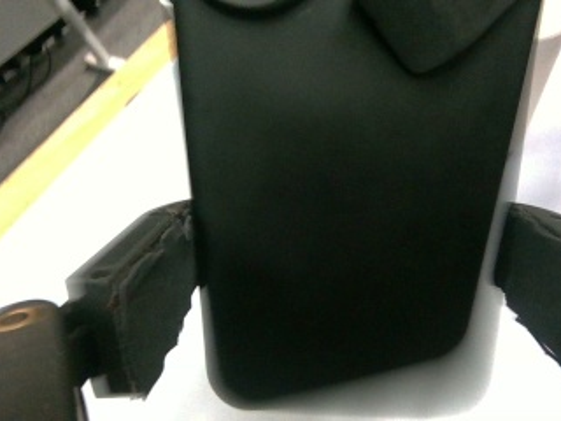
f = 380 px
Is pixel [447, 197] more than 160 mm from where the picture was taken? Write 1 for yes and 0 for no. 0
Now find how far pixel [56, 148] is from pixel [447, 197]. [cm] 44.4 cm.
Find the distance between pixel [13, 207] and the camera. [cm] 39.3 cm.
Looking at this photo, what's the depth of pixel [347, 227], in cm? 9.0 cm.
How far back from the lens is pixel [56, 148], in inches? 16.8 in.
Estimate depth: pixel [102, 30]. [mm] 1958 mm.
